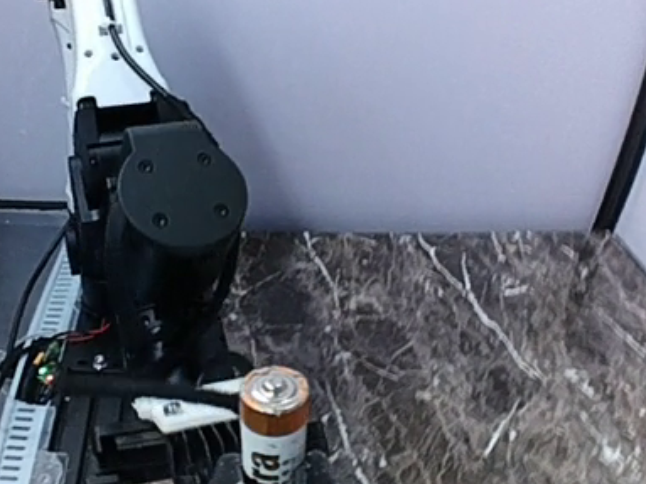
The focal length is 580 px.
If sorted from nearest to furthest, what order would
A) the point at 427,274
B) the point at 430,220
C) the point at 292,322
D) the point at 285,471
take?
the point at 285,471
the point at 292,322
the point at 427,274
the point at 430,220

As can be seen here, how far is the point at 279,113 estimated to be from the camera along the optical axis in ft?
2.407

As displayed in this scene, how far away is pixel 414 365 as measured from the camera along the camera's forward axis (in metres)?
0.609

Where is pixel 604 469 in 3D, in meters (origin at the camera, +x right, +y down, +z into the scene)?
(0.284, 0.232, 0.508)

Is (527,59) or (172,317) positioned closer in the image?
(172,317)

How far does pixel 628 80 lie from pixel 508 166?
0.246m

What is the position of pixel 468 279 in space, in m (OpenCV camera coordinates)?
(0.191, 0.050, 0.745)

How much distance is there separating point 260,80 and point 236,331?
31.3 centimetres

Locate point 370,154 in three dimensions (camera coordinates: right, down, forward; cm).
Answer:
(6.6, -12.1, 79.5)

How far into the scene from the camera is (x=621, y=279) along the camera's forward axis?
784mm

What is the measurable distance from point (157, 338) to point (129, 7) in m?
0.221

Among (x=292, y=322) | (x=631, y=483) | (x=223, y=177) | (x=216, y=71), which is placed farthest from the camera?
(x=216, y=71)

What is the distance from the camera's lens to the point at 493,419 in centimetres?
55.5

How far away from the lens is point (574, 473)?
0.504 metres

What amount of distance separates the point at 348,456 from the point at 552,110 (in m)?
0.589

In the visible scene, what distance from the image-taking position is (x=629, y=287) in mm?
766

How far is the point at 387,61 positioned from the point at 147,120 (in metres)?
0.461

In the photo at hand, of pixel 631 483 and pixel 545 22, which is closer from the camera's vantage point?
pixel 631 483

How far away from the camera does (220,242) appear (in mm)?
241

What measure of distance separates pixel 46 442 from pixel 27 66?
18.13 inches

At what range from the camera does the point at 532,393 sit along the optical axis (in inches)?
23.15

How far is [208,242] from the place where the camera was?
23.8 cm

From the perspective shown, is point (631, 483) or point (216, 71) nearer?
point (631, 483)
